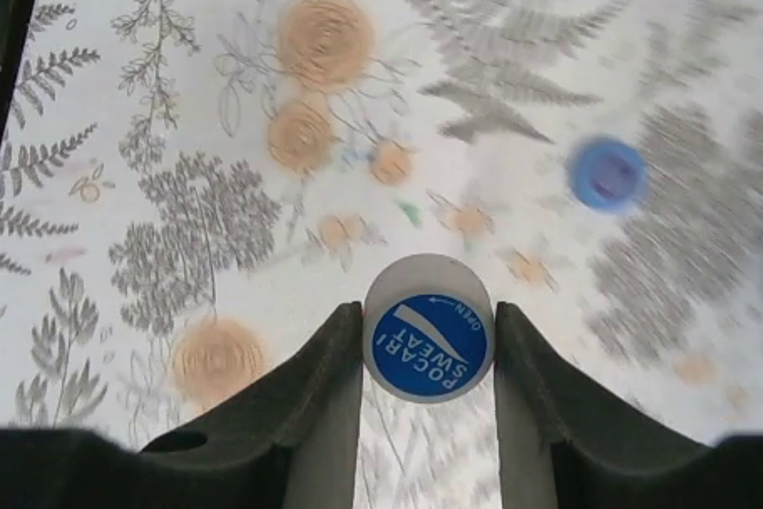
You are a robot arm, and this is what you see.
Q: Judging by true size rather than image size, which is smaller: the blue label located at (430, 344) or the blue cap located at (609, 168)?
A) the blue label
B) the blue cap
A: A
Q: Quick one: in the image, is the blue cap located at (609, 168) down or up from the blue label?
A) down
B) up
A: B
Q: Pretend the robot grabs the blue label and brings it to the blue cap located at (609, 168). Does the gripper carry it left or right in the frame?
A) right
B) left
A: A
Q: To reach where the blue label sits, must the blue cap located at (609, 168) move closer to the camera or farther from the camera?
A) closer
B) farther
A: A
